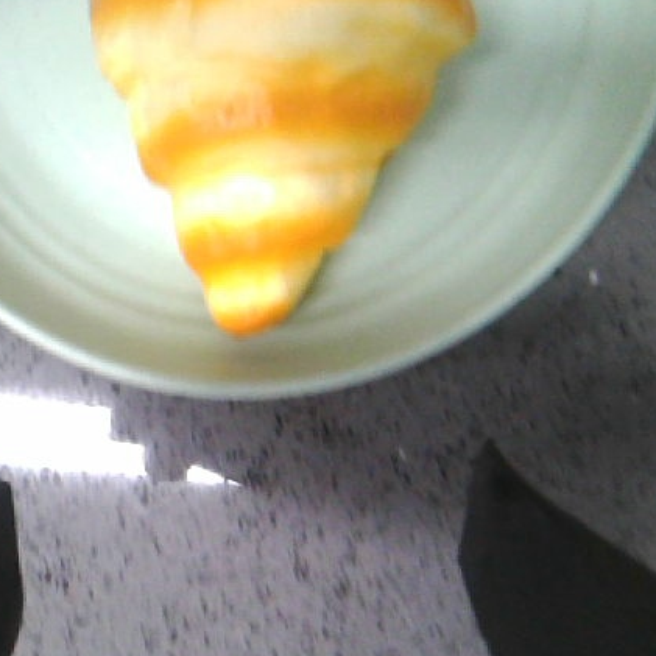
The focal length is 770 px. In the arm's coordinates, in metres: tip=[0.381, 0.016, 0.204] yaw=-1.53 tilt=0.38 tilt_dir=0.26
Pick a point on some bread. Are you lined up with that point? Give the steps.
Bread: pixel (273, 86)
Going straight down, the gripper lands at: (266, 448)
Gap right in the picture: about 0.006 m
Gap up in the picture: about 0.081 m
Picture right, in the arm's axes = (cos(yaw), sin(yaw)) = (cos(-1.53), sin(-1.53)) = (0.041, -0.999)
Picture up, in the arm's axes = (-sin(yaw), cos(yaw)) = (0.999, 0.041)
Move = gap right * picture right + gap up * picture up = 0.006 * (0.041, -0.999) + 0.081 * (0.999, 0.041) = (0.081, -0.003) m
Goal = tip + move = (0.381, 0.016) + (0.081, -0.003) = (0.462, 0.013) m
Length of the move = sqrt(0.081^2 + (-0.003)^2) = 0.081 m
Lined up (within 0.02 m)? 0.081 >= 0.02, so no
